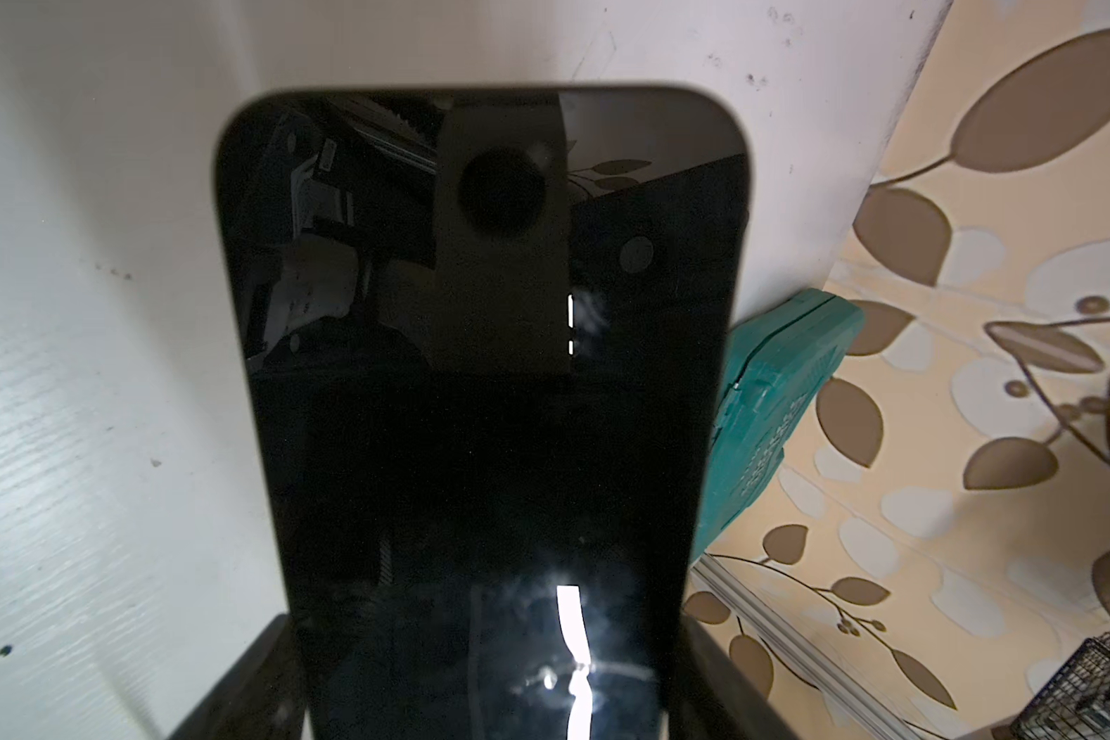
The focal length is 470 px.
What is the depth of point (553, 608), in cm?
8.5
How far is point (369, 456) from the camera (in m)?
0.076
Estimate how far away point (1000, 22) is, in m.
0.358
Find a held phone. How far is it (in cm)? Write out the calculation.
Pixel: (468, 428)
Edges: (258, 442), (710, 442)
Span in pixels = 710 - 258 = 452 px
Actual span ~ 7.2 cm
Distance from the camera = focal length * actual span / span in pixels = 470 * 7.2 / 452 = 7.5 cm
